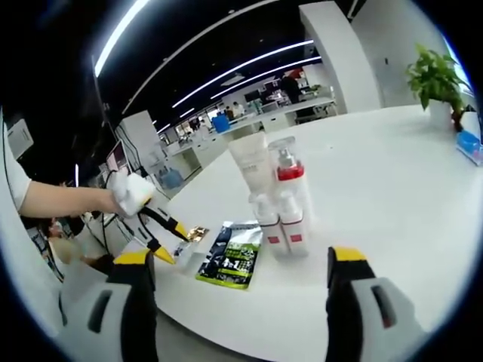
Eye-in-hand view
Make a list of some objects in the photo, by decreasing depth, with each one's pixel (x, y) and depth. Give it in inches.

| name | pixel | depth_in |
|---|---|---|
| gold foil packet | [196, 234] | 15.1 |
| white squeeze tube | [250, 154] | 8.7 |
| small white bottle | [267, 216] | 7.6 |
| small white bottle | [293, 223] | 7.2 |

